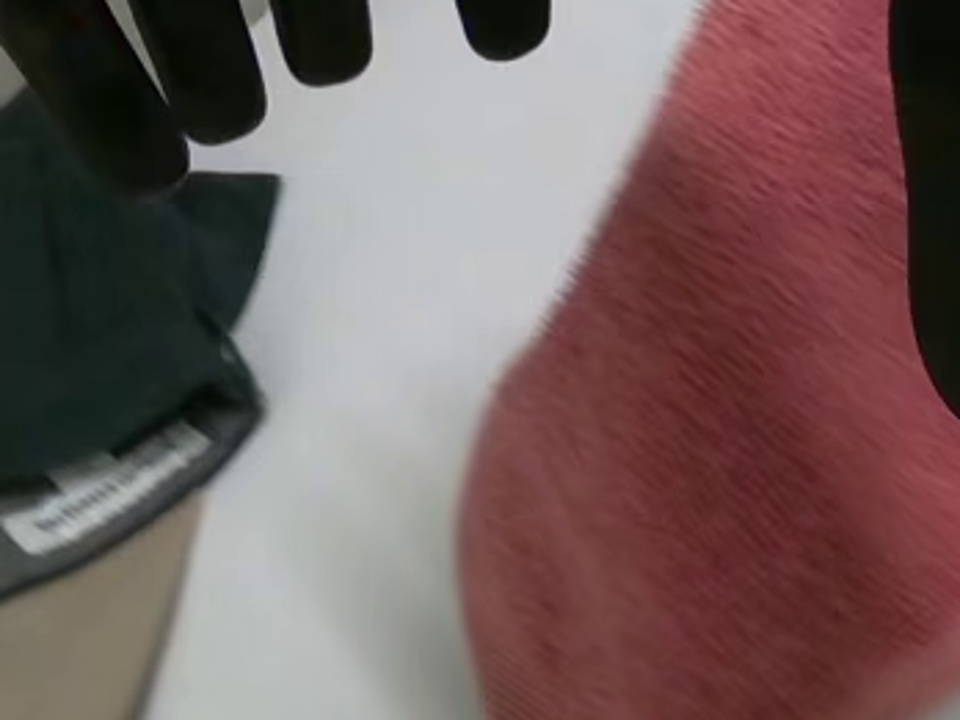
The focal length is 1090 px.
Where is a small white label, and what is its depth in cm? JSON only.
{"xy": [95, 495], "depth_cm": 35.5}
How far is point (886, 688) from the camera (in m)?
0.229
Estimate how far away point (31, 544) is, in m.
0.335
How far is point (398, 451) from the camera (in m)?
0.343
